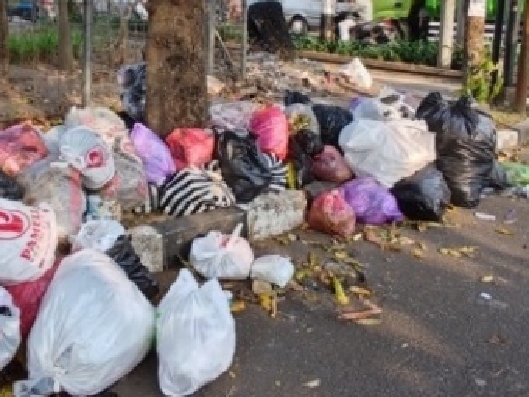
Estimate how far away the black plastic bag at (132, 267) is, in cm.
292.2
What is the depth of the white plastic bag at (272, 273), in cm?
322.9
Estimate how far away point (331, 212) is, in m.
3.949
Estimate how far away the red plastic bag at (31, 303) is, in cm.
260.2
